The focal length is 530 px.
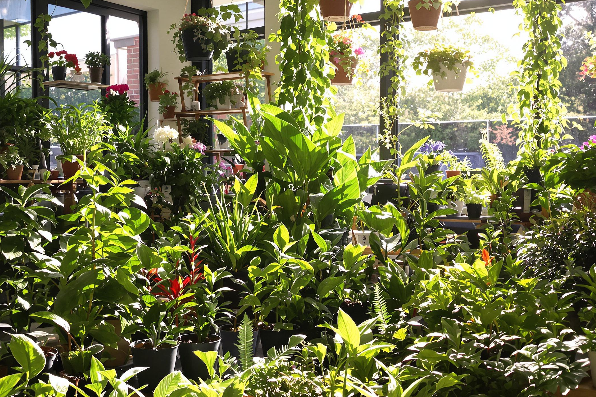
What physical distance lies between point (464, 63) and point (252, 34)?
1.54 meters

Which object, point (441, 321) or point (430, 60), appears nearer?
point (441, 321)

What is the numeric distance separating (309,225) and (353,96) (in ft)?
12.1

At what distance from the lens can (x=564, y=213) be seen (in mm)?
1610

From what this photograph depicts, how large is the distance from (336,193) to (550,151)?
155 centimetres

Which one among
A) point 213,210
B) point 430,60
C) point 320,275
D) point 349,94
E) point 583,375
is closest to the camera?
point 583,375

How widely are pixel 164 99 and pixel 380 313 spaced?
494cm

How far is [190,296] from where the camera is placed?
4.60 ft

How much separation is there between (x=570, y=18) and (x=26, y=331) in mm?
4320

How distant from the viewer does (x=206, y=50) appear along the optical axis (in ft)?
15.2

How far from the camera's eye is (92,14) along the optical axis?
6.03 meters

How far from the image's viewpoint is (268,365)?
88cm

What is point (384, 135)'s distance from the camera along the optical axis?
4.18m

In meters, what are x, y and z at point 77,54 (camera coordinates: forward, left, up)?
(5.91, 2.47, 1.62)

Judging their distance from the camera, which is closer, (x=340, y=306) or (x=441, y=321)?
(x=441, y=321)

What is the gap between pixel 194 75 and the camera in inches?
213

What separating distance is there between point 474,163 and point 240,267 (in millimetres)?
3270

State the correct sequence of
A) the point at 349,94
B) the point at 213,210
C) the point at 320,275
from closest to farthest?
the point at 320,275, the point at 213,210, the point at 349,94

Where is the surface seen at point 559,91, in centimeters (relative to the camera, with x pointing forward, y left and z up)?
(412, -205, 84)

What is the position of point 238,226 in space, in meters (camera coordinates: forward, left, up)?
(1.74, 0.19, -0.09)

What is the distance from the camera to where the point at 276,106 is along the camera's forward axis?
210 centimetres

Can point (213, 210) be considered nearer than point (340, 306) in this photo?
No

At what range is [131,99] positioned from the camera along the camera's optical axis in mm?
6335
